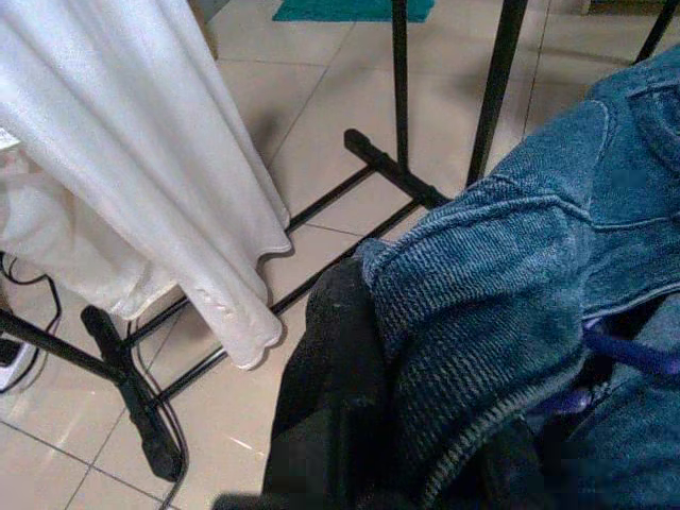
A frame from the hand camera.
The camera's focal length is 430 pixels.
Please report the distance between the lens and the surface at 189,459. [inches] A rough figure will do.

Approximately 27 in.

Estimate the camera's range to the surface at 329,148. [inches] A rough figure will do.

Approximately 39 in.

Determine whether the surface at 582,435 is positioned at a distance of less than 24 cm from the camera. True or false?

True.

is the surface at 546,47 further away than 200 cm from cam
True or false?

False.

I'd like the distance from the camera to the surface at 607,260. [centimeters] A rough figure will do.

Approximately 13 cm.

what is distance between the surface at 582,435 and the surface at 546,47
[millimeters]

Approximately 1161 mm.

